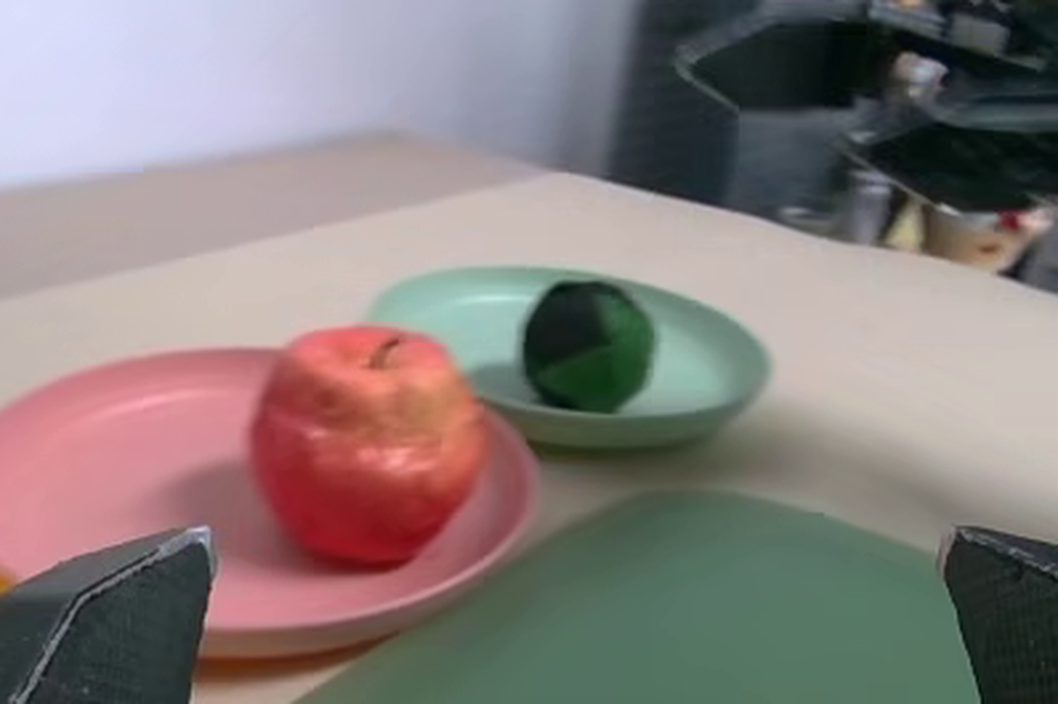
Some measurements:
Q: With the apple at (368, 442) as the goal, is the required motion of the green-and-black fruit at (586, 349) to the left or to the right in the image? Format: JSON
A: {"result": "left"}
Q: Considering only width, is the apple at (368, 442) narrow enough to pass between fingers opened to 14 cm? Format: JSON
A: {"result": true}
